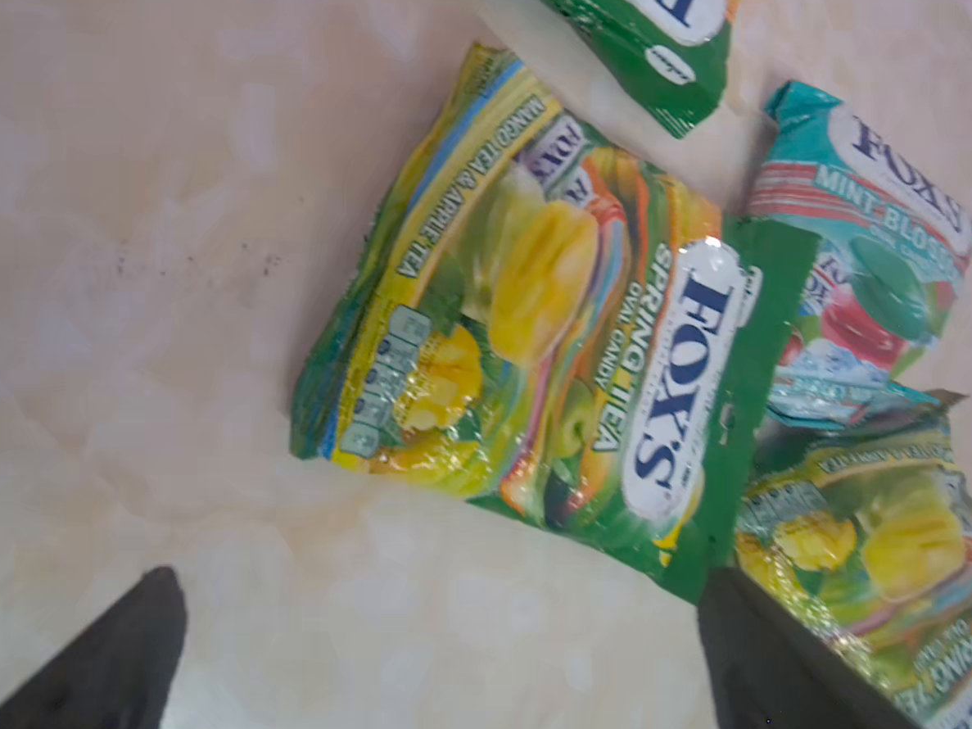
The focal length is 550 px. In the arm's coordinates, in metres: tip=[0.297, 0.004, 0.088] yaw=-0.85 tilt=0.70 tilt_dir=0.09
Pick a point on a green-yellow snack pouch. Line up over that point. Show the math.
Green-yellow snack pouch: pixel (544, 355)
Spot straight below the gripper: (313, 486)
Error right in the picture ~ 0.067 m
Error up in the picture ~ 0.036 m
Picture right, in the arm's axes = (cos(yaw), sin(yaw)) = (cos(-0.85), sin(-0.85)) = (0.660, -0.751)
Picture up, in the arm's axes = (-sin(yaw), cos(yaw)) = (0.751, 0.660)
Move = error right * picture right + error up * picture up = 0.067 * (0.660, -0.751) + 0.036 * (0.751, 0.660) = (0.071, -0.027) m
Target = tip + move = (0.297, 0.004) + (0.071, -0.027) = (0.368, -0.023) m
Distance to move = sqrt(0.071**2 + (-0.027)**2) = 0.076 m
Already lined up (within 0.02 m)? 0.076 >= 0.02, so no
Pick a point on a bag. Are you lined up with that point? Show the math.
Bag: pixel (838, 184)
Spot straight below the gripper: (313, 486)
Error right in the picture ~ 0.224 m
Error up in the picture ~ 0.104 m
Picture right, in the arm's axes = (cos(yaw), sin(yaw)) = (cos(-0.85), sin(-0.85)) = (0.660, -0.751)
Picture up, in the arm's axes = (-sin(yaw), cos(yaw)) = (0.751, 0.660)
Move = error right * picture right + error up * picture up = 0.224 * (0.660, -0.751) + 0.104 * (0.751, 0.660) = (0.226, -0.100) m
Target = tip + move = (0.297, 0.004) + (0.226, -0.100) = (0.523, -0.096) m
Distance to move = sqrt(0.226**2 + (-0.100)**2) = 0.247 m
Lined up (within 0.02 m)? 0.247 >= 0.02, so no
